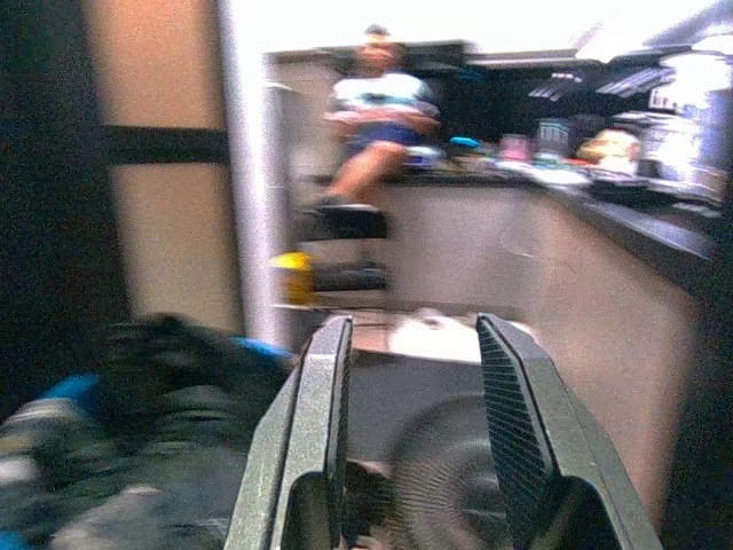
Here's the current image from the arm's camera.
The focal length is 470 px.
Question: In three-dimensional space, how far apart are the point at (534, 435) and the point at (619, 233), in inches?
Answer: About 39.3 in.

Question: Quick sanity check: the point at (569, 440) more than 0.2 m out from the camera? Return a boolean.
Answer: False

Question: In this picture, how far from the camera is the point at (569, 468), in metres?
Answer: Around 0.068 m.

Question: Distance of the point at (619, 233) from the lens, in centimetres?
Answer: Looks like 94.0 cm.

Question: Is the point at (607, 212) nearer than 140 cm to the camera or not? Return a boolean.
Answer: True

